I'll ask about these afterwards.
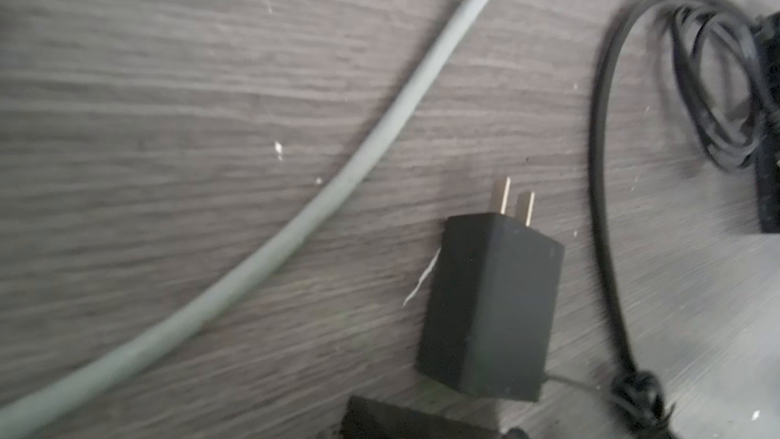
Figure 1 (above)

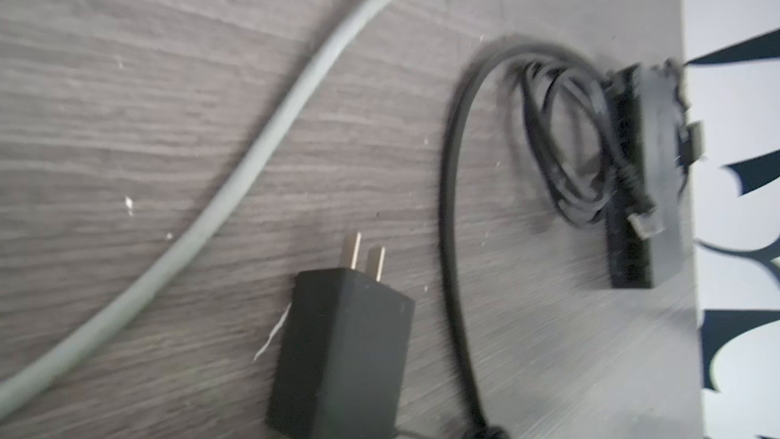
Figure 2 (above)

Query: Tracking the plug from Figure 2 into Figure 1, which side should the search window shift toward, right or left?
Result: right
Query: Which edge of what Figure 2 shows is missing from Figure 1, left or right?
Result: right
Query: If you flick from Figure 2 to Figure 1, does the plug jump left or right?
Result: right
